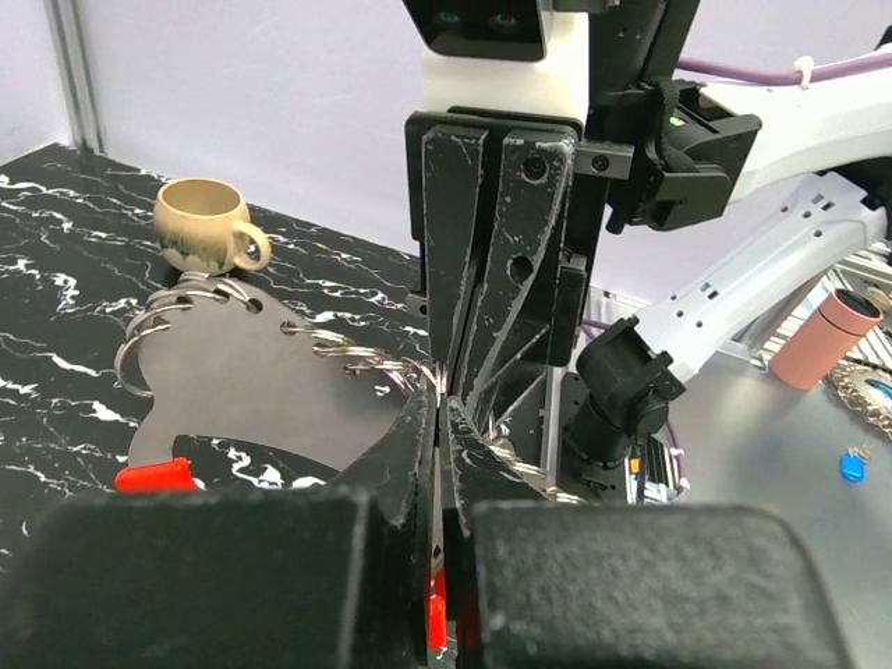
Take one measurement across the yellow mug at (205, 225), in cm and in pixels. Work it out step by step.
Real span ≈ 10.4 cm
Endpoints: (154, 225), (255, 225)
Apparent span = 255 - 154 = 101 px
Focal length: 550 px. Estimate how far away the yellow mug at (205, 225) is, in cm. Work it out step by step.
Depth = focal length × real span / apparent span = 550 × 10.4 / 101 = 56.6 cm
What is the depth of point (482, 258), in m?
0.194
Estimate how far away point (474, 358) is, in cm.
18.8
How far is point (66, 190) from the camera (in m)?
0.686
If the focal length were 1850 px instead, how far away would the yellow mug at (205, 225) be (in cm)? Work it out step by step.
Depth = focal length × real span / apparent span = 1850 × 10.4 / 101 = 190.5 cm
